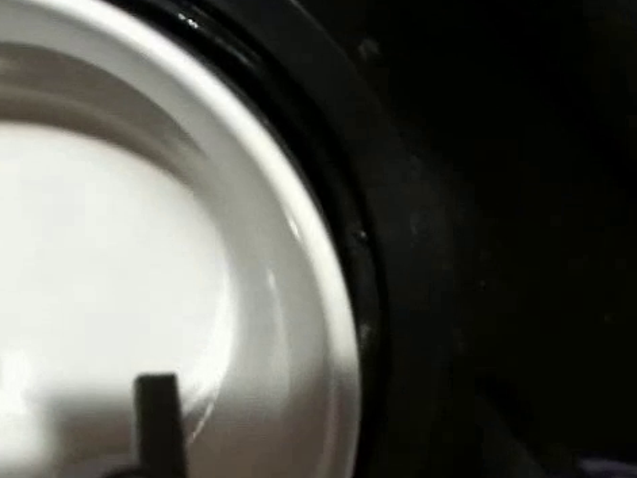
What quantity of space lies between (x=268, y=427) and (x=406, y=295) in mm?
57

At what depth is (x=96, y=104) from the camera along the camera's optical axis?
0.239 m

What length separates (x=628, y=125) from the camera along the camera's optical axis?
255 millimetres

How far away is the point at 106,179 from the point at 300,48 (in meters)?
0.058

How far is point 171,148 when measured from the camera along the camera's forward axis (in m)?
0.241

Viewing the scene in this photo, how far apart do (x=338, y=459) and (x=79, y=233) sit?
10.0 cm

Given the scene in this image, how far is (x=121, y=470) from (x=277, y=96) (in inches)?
5.71

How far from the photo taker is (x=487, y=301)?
268 mm

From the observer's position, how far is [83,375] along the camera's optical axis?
0.259 metres

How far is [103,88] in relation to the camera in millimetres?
233

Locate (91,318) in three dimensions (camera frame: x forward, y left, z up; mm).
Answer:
(256, 60, -21)

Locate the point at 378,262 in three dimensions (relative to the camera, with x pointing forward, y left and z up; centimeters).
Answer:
(26.6, -1.5, -0.6)

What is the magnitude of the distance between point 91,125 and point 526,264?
0.380 feet

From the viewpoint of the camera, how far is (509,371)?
0.273m

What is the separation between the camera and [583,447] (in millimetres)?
279

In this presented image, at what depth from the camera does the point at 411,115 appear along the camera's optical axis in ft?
0.845

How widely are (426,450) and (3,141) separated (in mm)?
140

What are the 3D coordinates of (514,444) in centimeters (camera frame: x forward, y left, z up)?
(14.8, -2.8, -3.0)
